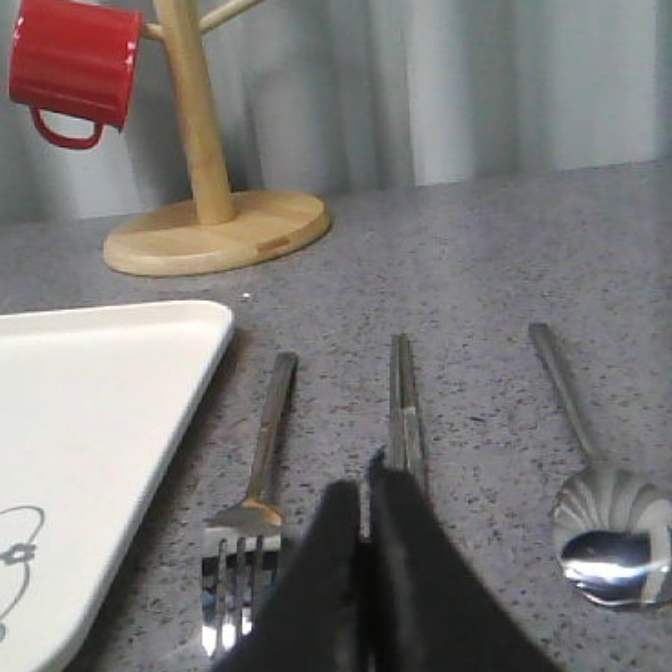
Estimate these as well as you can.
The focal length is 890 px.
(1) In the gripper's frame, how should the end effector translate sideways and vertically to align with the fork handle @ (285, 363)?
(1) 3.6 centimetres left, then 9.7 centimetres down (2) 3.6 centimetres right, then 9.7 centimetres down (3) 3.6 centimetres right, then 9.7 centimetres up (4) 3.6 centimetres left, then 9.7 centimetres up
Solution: (1) 3.6 centimetres left, then 9.7 centimetres down
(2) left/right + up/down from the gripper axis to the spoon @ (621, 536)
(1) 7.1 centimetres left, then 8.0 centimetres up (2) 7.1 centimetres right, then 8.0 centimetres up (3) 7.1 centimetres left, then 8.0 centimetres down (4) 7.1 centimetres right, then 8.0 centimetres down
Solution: (4) 7.1 centimetres right, then 8.0 centimetres down
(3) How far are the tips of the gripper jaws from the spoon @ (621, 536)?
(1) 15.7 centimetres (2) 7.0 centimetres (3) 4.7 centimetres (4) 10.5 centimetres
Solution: (1) 15.7 centimetres
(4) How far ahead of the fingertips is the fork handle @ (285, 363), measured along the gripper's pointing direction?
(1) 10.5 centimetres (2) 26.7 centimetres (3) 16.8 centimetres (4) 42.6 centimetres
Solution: (2) 26.7 centimetres
